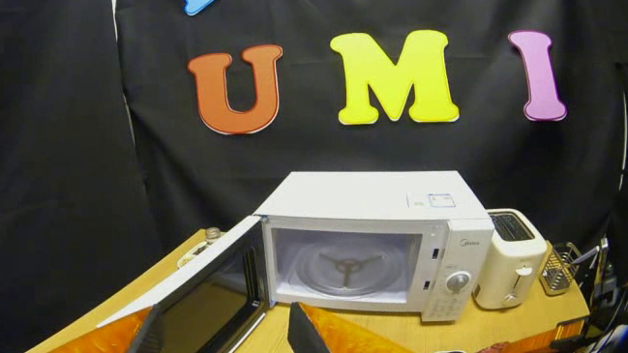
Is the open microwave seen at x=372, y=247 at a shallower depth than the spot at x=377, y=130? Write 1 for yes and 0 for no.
1
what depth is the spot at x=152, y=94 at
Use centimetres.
It's roughly 87.7 centimetres from the lens.
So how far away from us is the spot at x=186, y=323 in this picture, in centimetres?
I'd say 35.4 centimetres.
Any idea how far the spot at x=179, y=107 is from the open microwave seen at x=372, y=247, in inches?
It comes to 29.0 inches.
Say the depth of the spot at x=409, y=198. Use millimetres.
It's 535 millimetres away.
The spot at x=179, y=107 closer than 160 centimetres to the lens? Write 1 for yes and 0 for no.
1
